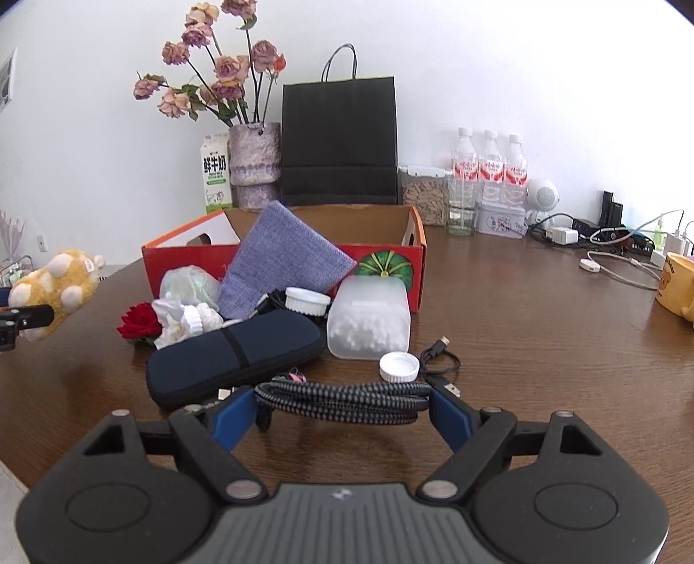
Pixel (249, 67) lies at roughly 23 in from the camera.
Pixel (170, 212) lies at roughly 36 in from the camera.
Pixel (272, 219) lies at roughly 12 in from the camera.
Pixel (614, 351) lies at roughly 10 in from the camera.
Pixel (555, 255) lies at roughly 21 in from the camera.
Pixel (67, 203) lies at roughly 39 in from the camera.
